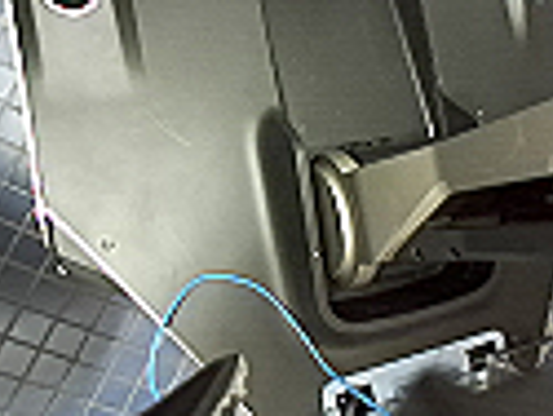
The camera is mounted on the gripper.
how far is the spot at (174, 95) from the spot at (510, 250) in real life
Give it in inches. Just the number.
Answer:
12.3
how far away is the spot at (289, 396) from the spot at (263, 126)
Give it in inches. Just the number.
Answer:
10.4
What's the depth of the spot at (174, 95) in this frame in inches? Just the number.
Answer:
15.2
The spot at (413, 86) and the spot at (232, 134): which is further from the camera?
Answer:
spot at (413, 86)
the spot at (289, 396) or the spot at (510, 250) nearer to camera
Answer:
spot at (510, 250)
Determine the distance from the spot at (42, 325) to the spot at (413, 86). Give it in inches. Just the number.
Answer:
26.2
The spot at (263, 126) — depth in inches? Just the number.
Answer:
15.5
